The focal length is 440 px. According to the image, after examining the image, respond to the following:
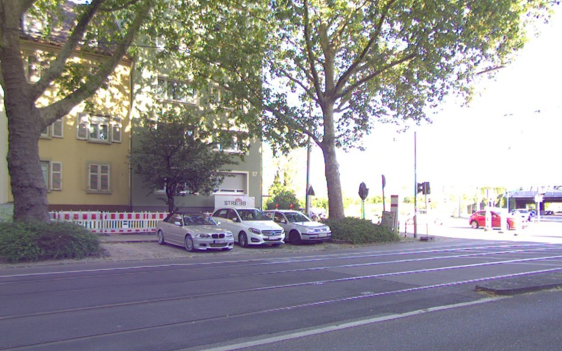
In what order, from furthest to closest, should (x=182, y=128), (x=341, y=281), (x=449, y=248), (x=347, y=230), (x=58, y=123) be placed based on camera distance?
1. (x=182, y=128)
2. (x=58, y=123)
3. (x=347, y=230)
4. (x=449, y=248)
5. (x=341, y=281)

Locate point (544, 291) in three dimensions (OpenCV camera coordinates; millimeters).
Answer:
(4564, 1956, 8095)

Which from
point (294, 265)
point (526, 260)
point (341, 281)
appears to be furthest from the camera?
point (526, 260)

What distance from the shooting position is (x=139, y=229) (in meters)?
21.3

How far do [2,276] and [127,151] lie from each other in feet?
65.1

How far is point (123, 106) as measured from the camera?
27418 mm

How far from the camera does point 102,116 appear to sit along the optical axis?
88.0 feet

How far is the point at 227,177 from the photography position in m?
31.6

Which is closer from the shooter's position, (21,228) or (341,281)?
(341,281)

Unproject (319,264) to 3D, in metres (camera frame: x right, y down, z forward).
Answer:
(0.95, 2.11, 10.97)

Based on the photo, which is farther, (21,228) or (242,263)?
(21,228)

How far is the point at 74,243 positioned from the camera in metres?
12.9

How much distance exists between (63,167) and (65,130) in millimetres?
2061

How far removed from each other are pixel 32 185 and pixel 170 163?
50.2 feet

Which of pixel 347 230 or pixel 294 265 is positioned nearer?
pixel 294 265

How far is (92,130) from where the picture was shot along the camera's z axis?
26.5m

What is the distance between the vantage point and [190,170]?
25.0m

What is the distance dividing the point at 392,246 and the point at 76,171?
18602 mm

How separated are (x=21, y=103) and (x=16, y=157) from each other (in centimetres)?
165

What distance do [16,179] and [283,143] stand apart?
10.8 meters

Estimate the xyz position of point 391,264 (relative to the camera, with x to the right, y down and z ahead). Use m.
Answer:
(2.69, 2.12, 11.11)

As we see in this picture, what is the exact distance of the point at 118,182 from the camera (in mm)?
26903

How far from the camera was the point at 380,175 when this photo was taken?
73.8 ft
